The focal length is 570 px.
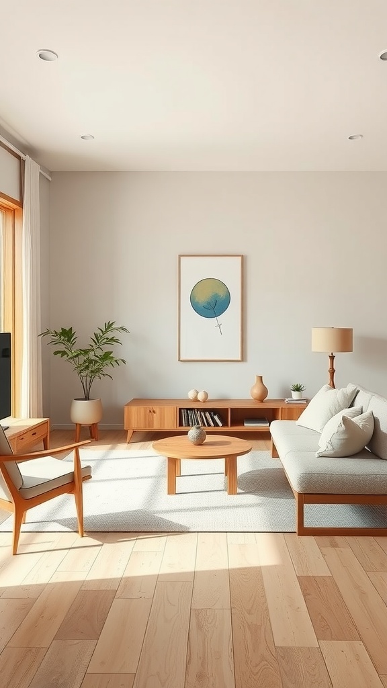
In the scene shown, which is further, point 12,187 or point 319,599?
point 12,187

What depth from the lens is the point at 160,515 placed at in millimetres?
3637

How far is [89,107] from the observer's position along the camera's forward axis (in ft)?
15.0

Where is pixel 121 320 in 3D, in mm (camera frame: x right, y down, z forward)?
(-826, -275, 6543)

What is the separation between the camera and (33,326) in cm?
570

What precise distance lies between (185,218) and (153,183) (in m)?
0.55

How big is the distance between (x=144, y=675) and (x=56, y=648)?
0.38m

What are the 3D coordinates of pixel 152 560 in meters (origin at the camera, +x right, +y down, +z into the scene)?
(-0.21, 1.12, 2.94)

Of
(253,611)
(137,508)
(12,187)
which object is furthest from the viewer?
(12,187)

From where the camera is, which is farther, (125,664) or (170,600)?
(170,600)

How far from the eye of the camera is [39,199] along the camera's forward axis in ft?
20.2

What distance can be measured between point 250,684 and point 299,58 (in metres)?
3.52

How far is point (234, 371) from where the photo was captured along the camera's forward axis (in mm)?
6484

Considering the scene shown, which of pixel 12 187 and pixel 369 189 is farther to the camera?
pixel 369 189

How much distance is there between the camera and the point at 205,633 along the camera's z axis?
87.7 inches

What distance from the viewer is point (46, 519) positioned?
11.7 feet

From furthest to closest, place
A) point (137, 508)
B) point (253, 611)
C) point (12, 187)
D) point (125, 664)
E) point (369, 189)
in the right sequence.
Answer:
point (369, 189) → point (12, 187) → point (137, 508) → point (253, 611) → point (125, 664)

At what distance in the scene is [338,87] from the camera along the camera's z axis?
414 centimetres

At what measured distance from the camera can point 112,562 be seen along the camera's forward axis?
2.92 meters

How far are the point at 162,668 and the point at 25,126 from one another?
455 cm

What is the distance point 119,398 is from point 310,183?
3.28 metres

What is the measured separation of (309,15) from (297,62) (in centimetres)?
57

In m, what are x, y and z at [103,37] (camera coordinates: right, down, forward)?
(-0.54, -1.84, 3.40)
